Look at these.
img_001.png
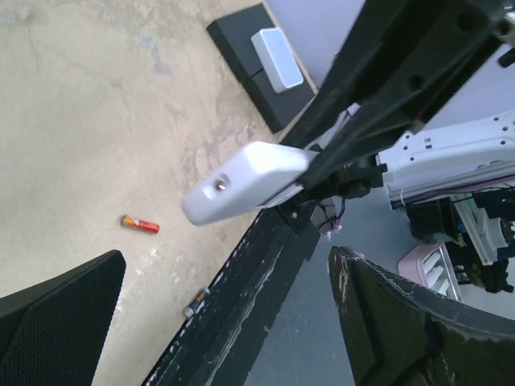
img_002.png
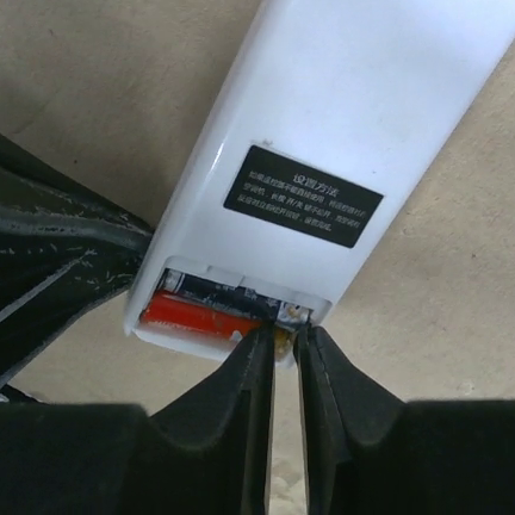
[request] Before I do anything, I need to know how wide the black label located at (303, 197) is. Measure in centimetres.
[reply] 1.7 centimeters
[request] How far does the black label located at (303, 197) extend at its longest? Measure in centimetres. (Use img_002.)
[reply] 3.6 centimeters
